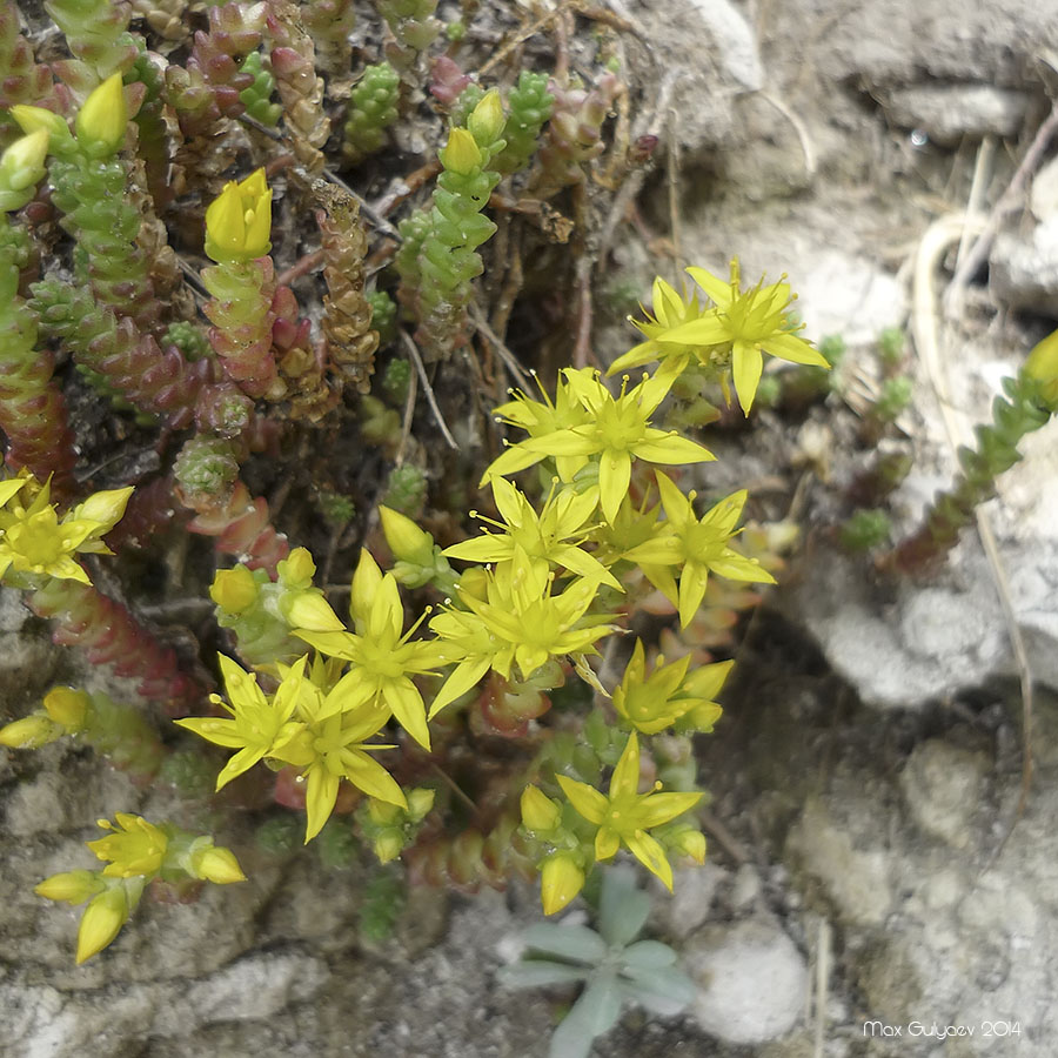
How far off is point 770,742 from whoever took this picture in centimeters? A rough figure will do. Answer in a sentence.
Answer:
The camera is 14 centimeters from point 770,742.
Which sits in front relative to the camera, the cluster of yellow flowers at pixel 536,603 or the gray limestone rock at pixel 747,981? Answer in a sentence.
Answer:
Pretty sure it's the cluster of yellow flowers.
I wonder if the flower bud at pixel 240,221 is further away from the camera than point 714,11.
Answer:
no
